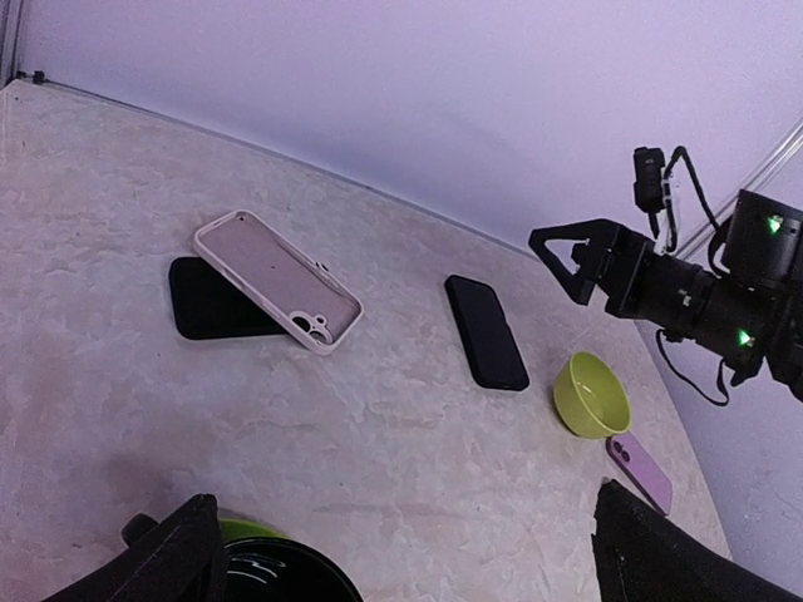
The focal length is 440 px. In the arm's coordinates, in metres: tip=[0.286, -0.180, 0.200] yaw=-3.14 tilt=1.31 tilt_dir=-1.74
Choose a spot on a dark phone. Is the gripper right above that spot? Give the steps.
Dark phone: pixel (492, 351)
Spot straight below the gripper: (241, 589)
Error right in the image ≈ 0.226 m
Error up in the image ≈ 0.272 m
Image right, in the arm's axes = (cos(yaw), sin(yaw)) = (cos(-3.14), sin(-3.14)) = (-1.000, -0.002)
Image up, in the arm's axes = (-sin(yaw), cos(yaw)) = (0.002, -1.000)
Move = error right × image right + error up × image up = 0.226 × (-1.000, -0.002) + 0.272 × (0.002, -1.000) = (-0.225, -0.272) m
Goal = tip + move = (0.286, -0.180) + (-0.225, -0.272) = (0.061, -0.452) m
Distance to move = √((-0.225)² + (-0.272)²) = 0.353 m
Lined up (within 0.02 m)? 0.353 ≥ 0.02, so no
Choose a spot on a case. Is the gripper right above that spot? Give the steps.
Case: pixel (294, 287)
Spot straight below the gripper: (241, 589)
Error right in the image ≈ -0.001 m
Error up in the image ≈ 0.244 m
Image right, in the arm's axes = (cos(yaw), sin(yaw)) = (cos(-3.14), sin(-3.14)) = (-1.000, -0.002)
Image up, in the arm's axes = (-sin(yaw), cos(yaw)) = (0.002, -1.000)
Move = error right × image right + error up × image up = -0.001 × (-1.000, -0.002) + 0.244 × (0.002, -1.000) = (0.001, -0.244) m
Goal = tip + move = (0.286, -0.180) + (0.001, -0.244) = (0.287, -0.424) m
Distance to move = √(0.001² + (-0.244)²) = 0.244 m
Lined up (within 0.02 m)? 0.244 ≥ 0.02, so no
